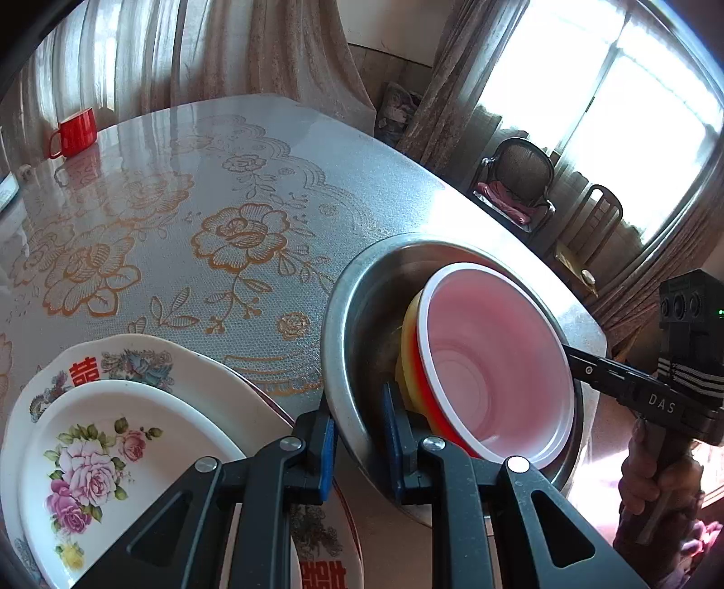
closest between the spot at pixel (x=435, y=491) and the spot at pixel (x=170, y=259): spot at pixel (x=435, y=491)
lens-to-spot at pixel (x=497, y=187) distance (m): 1.603
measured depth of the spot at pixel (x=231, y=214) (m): 0.228
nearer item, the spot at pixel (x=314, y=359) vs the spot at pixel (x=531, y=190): spot at pixel (x=314, y=359)
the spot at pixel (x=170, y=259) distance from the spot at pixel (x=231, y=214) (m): 0.074
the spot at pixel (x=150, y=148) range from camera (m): 0.281
